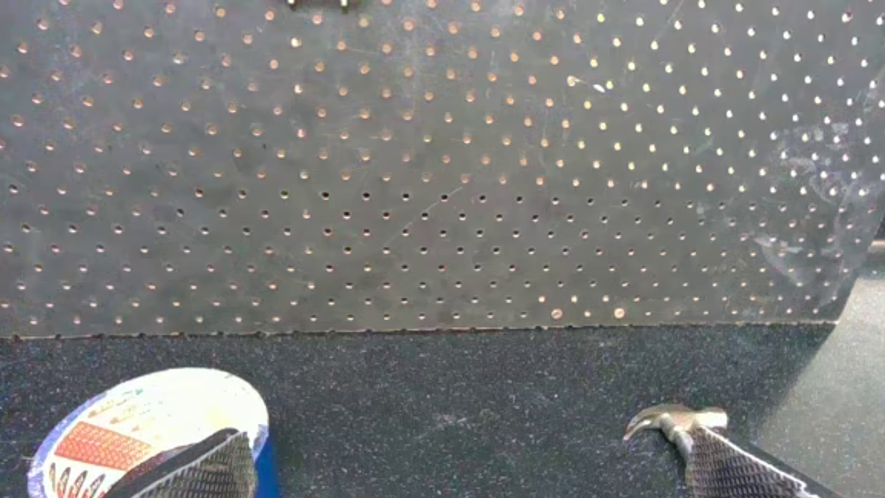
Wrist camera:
In a list sorted by increasing x-coordinate, would an object exactly at the image centre come after or before the tape roll located at (162, 409)?
Answer:
After
If the gripper moved sideways into the tape roll located at (162, 409), which side of the gripper, left or right, would lead into the contact, as the camera sees it?
Answer:
Left
